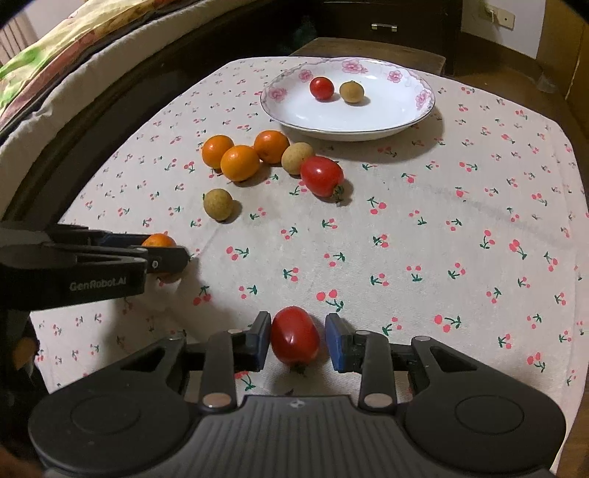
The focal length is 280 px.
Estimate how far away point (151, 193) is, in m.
0.265
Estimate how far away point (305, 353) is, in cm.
12.9
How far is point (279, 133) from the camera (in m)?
0.231
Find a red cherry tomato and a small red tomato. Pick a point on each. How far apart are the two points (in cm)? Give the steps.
Red cherry tomato: at (322, 175), depth ≈ 20.4 cm
Small red tomato: at (293, 332), depth ≈ 13.1 cm
Difference across the image ≈ 10.2 cm
Depth difference = 20.4 - 13.1 = 7.3 cm
Straight-line distance = sqrt(difference across the image^2 + depth difference^2) = sqrt(10.2^2 + 7.3^2) = 12.5 cm
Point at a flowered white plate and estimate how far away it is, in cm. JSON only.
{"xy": [399, 98], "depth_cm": 26.4}
